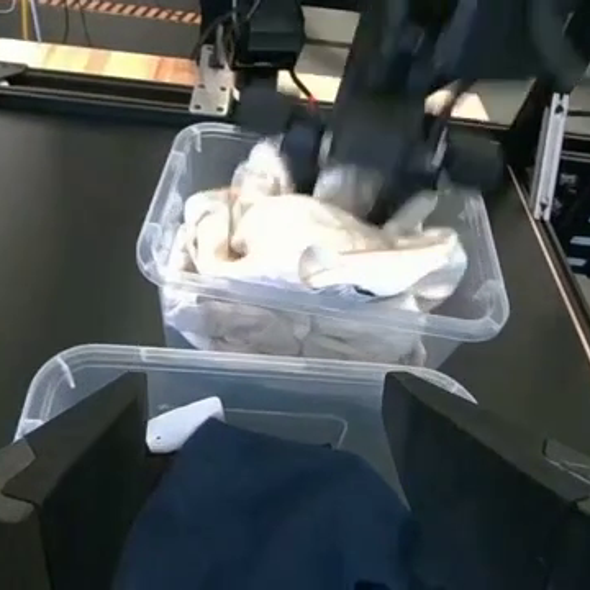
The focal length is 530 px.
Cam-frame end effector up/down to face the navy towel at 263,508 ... Down.
